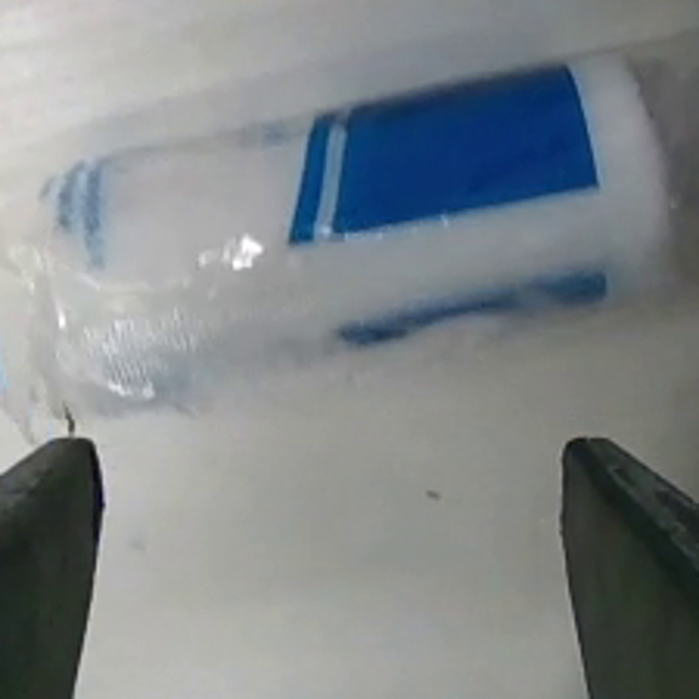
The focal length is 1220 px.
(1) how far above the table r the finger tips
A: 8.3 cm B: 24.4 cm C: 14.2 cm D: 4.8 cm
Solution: D
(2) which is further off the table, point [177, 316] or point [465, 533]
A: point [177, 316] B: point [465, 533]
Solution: A
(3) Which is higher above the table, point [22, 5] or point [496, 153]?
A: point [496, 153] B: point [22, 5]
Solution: A
